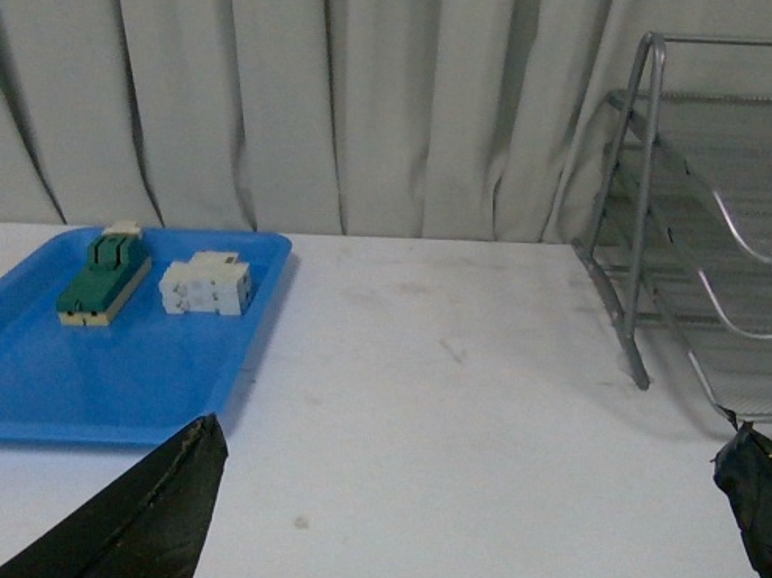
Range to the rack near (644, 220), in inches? The rack near (644, 220) sits about 20.7in away.
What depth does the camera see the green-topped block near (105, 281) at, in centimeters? About 59.1cm.
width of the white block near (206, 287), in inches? 3.2in wide.
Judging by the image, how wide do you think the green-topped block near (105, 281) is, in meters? 0.054m
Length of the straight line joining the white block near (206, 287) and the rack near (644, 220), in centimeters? Looks like 39.9cm.
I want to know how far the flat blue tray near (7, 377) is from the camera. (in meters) Roughly 0.519m from the viewpoint.
